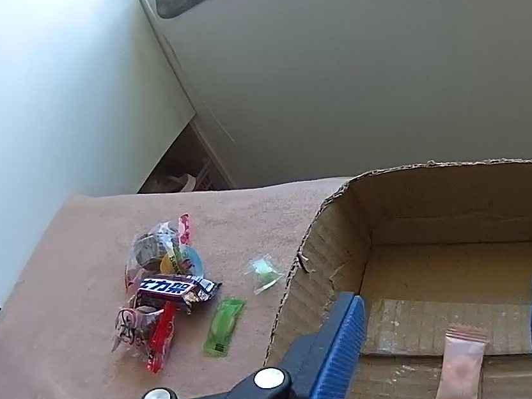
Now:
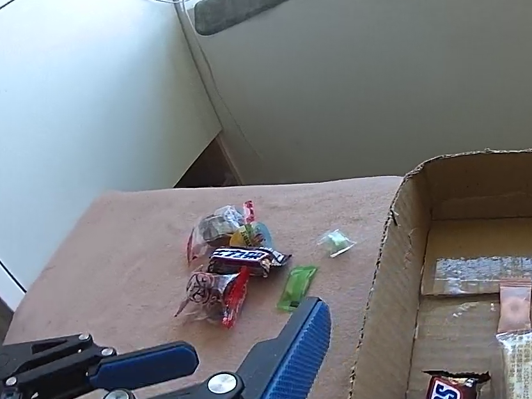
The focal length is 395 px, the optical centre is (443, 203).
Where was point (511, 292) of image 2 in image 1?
[461, 348]
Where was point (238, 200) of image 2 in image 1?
[177, 211]
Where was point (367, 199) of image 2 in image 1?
[305, 213]
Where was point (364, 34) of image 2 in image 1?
[331, 4]
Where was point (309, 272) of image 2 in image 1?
[235, 307]
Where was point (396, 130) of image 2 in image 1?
[373, 107]
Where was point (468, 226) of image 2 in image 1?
[416, 254]
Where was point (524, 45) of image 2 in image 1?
[511, 9]
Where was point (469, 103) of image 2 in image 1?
[452, 75]
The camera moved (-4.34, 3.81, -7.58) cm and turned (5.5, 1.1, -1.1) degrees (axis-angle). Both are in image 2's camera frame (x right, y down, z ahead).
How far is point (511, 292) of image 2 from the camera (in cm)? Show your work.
In image 1: (461, 348)
Lens distortion: too large to triangulate
Estimated depth: about 26.4 cm
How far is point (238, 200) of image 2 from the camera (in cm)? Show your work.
In image 1: (177, 211)
Lens distortion: too large to triangulate
Estimated depth: about 40.6 cm
